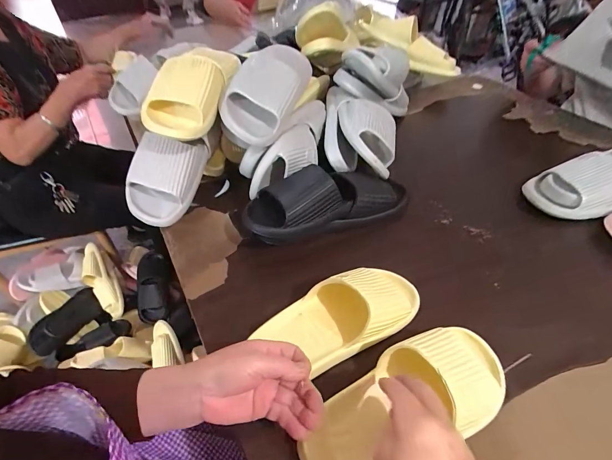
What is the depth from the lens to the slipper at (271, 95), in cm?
58.7
